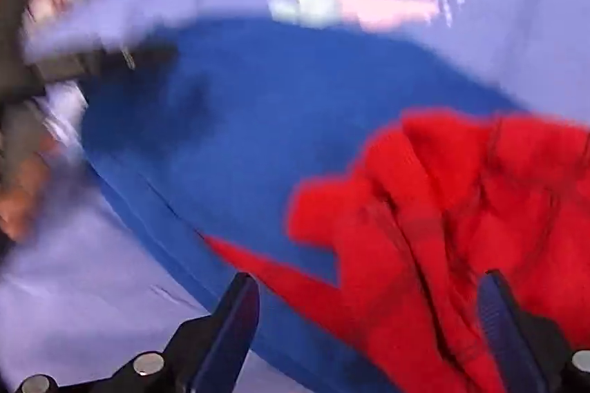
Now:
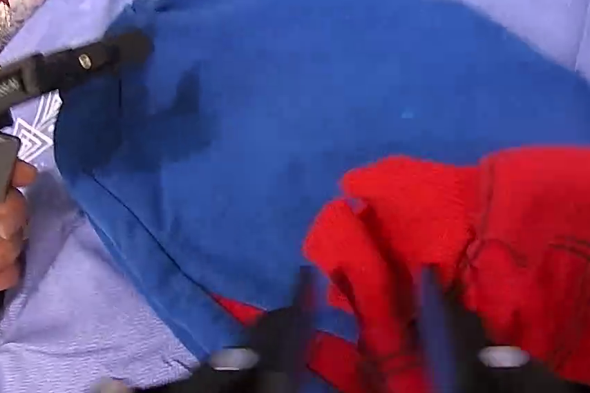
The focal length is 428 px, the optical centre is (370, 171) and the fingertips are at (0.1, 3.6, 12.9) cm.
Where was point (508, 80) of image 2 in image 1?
[448, 100]
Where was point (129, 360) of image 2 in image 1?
[121, 295]
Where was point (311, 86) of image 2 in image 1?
[293, 96]
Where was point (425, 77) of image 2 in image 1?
[378, 93]
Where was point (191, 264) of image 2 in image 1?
[191, 218]
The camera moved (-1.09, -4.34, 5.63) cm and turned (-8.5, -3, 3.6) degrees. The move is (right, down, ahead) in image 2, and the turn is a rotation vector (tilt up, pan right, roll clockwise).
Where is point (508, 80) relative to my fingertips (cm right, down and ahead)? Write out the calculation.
Match in image 1: (448, 100)
Lens distortion: small
Corrected for the turn = (448, 100) rotated by (8.5, 3, -3.6) degrees = (468, 26)
Parallax in y = 26 - 80 = -54 px
Pixels from centre = 26 - 171 = -145 px
Depth = (focal length * move down - pixels from centre * move ahead) / parallax = (428 * (-4.34) - (-145) * 5.63) / (-54) = (-1857.52 - (-816.35)) / (-54) = -1041.17 / (-54) = 19.3 cm
Right of the camera ~ 6.6 cm
Down from the camera ~ -4.4 cm
Offset = (right, down, depth) - fingertips = (6.6, -4.4, 19.3) - (0.1, 3.6, 12.9) = (6.5, -8.0, 6.4) cm
Between the fingers? no
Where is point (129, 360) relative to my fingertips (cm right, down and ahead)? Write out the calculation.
Match in image 1: (121, 295)
Lens distortion: too large to triangulate
Estimated depth ~ 16.4 cm
Right of the camera ~ -11.4 cm
Down from the camera ~ 8.9 cm
Offset = (right, down, depth) - fingertips = (-11.4, 8.9, 16.4) - (0.1, 3.6, 12.9) = (-11.5, 5.3, 3.5) cm
Between the fingers? no
